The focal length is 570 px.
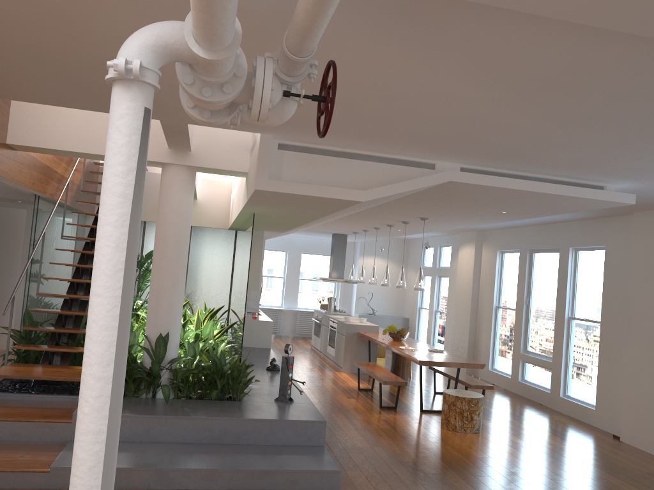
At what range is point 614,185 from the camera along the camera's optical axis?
17.2 ft

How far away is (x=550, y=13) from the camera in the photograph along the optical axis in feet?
6.44

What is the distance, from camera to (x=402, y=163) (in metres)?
4.85

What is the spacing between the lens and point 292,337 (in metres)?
14.2

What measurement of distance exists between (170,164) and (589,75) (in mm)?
3848

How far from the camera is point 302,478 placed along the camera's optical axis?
4.32m

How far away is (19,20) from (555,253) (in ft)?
25.5

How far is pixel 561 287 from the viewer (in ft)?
27.0

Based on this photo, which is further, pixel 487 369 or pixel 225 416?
pixel 487 369

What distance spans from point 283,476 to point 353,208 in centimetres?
259

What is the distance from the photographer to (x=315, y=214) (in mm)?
5943

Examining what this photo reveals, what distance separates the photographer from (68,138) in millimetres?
5180

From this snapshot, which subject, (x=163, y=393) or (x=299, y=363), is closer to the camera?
(x=163, y=393)

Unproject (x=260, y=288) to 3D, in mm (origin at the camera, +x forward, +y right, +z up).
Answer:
(11698, -1365, -904)

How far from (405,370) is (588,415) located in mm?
3066

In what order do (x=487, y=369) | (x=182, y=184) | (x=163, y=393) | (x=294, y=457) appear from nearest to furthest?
(x=294, y=457)
(x=163, y=393)
(x=182, y=184)
(x=487, y=369)

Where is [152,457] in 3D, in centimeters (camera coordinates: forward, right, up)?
(431, -133, -162)

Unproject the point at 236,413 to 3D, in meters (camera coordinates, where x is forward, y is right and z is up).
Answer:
(4.96, -0.79, -1.48)

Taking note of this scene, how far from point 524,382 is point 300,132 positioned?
6513mm

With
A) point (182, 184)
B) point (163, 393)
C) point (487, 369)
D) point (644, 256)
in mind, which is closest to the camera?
point (163, 393)

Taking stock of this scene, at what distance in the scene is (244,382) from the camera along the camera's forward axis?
5442 mm

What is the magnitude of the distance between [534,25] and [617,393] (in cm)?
607

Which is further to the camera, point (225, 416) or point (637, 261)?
point (637, 261)
